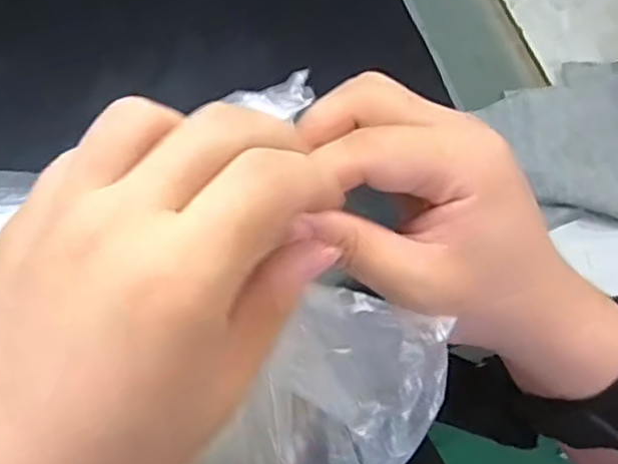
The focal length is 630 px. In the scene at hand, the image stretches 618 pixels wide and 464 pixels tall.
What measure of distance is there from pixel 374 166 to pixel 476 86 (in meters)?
0.254

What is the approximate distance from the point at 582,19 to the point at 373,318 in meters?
0.374

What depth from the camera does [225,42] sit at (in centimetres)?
43.3

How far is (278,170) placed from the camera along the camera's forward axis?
0.532 ft

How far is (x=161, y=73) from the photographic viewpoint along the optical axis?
41.0 cm

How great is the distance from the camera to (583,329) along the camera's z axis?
0.831ft

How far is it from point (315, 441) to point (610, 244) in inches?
10.25

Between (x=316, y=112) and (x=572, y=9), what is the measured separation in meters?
0.339

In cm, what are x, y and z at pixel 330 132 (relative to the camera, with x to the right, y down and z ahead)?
(0.6, -3.5, 22.7)

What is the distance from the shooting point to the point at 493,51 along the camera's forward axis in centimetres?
45.8

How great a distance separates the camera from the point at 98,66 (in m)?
0.412

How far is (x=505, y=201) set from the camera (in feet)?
0.725

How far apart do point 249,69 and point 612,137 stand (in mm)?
234

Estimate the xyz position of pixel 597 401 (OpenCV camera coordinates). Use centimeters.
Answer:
(11.4, 6.8, 26.0)

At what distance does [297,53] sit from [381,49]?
5.9 centimetres

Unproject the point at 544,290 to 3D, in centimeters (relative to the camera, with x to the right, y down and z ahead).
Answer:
(8.6, 2.2, 24.2)

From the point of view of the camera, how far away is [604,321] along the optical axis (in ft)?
0.849

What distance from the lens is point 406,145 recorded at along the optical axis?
21.5 centimetres
